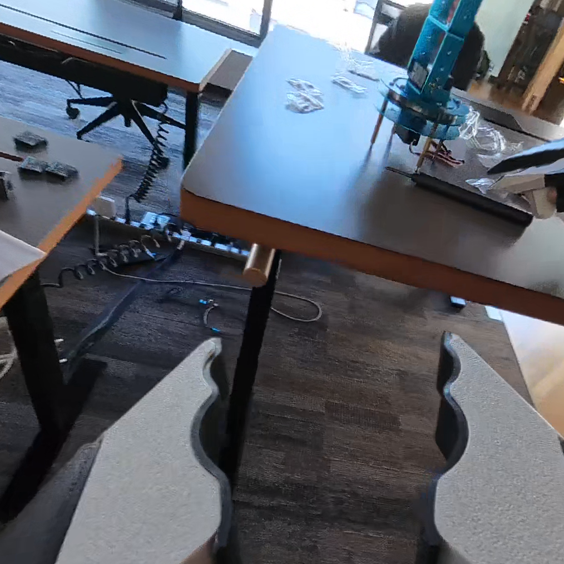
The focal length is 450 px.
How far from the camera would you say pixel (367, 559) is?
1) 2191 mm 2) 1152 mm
2

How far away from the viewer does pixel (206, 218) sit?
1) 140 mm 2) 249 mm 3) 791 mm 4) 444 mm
4

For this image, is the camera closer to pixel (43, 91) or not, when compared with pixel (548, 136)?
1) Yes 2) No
2

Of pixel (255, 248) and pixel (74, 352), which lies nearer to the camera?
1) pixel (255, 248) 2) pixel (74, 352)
1

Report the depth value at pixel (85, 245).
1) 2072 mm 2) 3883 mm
1

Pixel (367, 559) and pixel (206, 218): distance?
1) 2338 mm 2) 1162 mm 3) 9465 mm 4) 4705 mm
2

